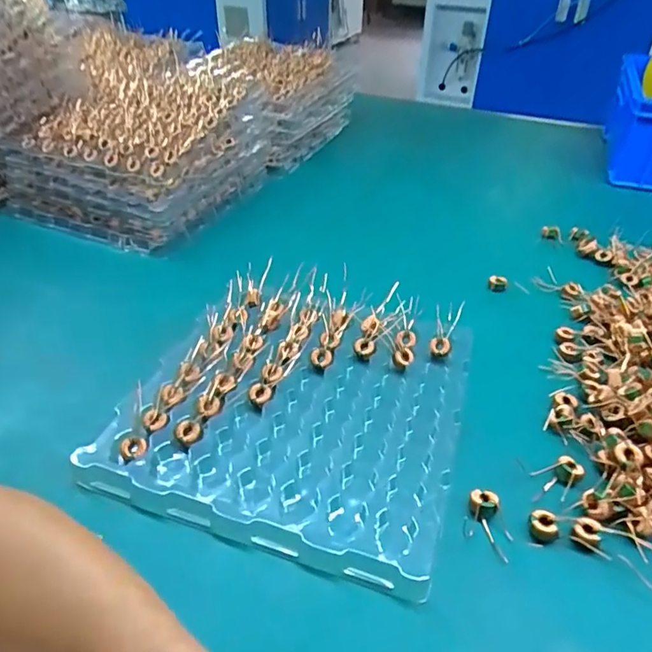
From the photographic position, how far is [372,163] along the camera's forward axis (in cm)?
118.3

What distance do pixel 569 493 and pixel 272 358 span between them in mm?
284

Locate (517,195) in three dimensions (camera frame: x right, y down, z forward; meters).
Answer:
(0.527, -0.359, 1.395)

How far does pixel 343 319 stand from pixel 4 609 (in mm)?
372

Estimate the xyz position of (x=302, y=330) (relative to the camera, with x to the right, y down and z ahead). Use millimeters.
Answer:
(-25, 4, 536)

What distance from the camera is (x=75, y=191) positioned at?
0.700m

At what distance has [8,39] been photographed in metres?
0.731

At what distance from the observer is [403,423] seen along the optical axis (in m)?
0.451

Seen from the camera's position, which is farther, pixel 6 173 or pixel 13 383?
pixel 6 173

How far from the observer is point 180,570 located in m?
0.382

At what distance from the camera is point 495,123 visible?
4.029ft

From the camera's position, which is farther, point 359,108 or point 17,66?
point 359,108

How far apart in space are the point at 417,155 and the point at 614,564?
3.462 ft

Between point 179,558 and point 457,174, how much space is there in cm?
118.6

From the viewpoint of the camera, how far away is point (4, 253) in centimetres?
70.7

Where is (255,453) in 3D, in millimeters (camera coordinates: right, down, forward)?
(-58, 104, 417)

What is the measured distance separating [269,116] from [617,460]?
2.346 ft

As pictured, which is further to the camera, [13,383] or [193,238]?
[193,238]

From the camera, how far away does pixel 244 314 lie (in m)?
0.559

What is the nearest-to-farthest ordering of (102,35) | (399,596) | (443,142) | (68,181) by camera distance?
(399,596) < (68,181) < (102,35) < (443,142)

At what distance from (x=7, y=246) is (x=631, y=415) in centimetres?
79.0

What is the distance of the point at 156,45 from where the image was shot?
1.004 meters

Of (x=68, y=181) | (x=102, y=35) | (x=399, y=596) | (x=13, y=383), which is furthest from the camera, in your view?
(x=102, y=35)
